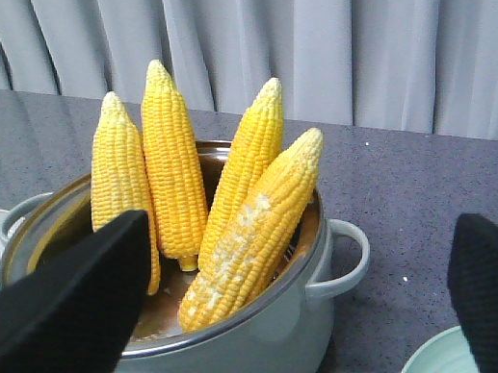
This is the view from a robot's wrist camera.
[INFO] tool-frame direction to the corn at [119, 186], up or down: Down.
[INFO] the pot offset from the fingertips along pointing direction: 0.14 m.
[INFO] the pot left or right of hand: Left.
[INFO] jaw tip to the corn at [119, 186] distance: 0.32 m.
